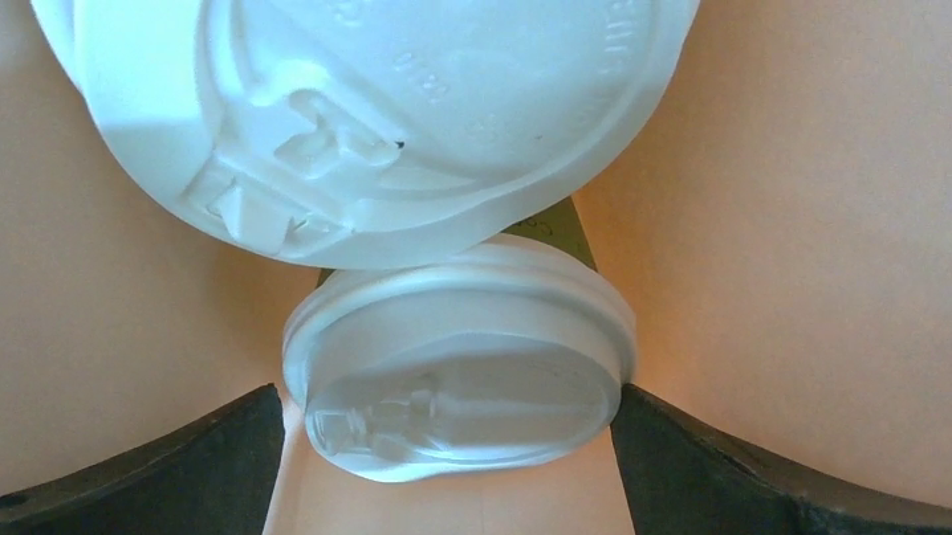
The distance from the fingertips to the round white plastic lid seen at (460, 358) is 1.2 inches.
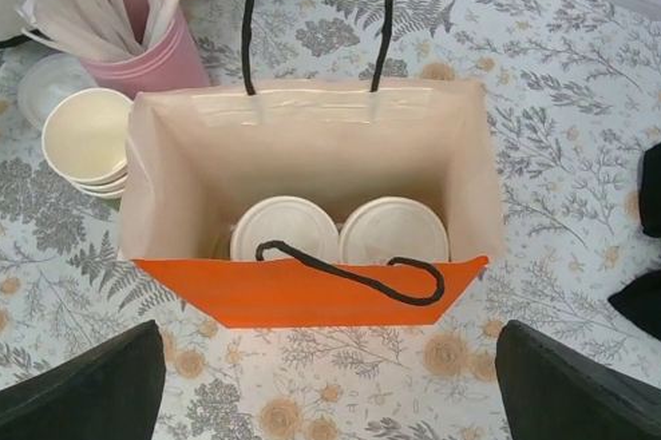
The distance from the fingertips to the paper bag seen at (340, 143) is 11.8 inches.
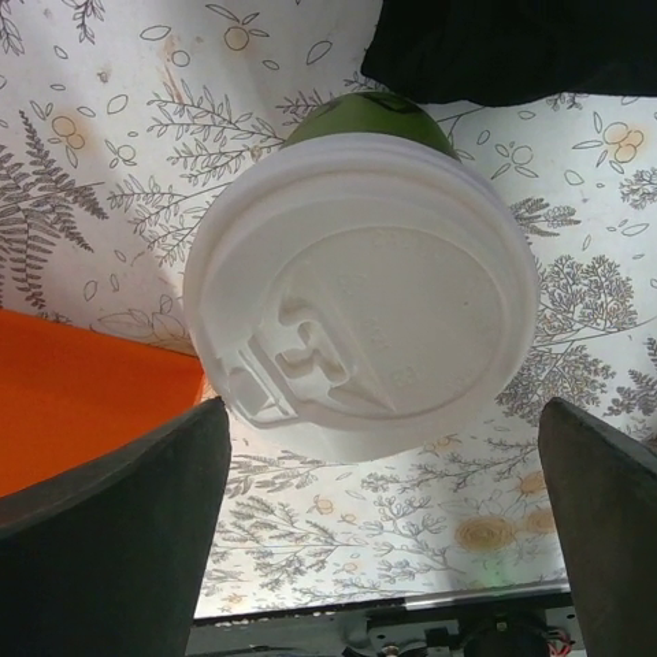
The distance from the fingertips to the round white plastic lid is 1.4 inches.
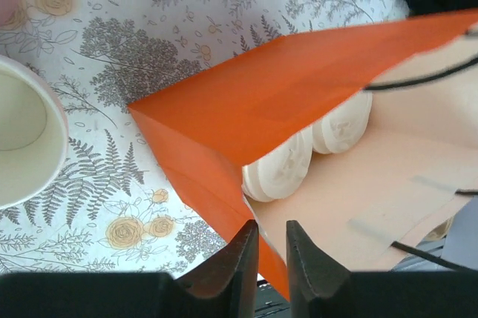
The distance from the fingertips to the paper bag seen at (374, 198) is 5.8 inches.
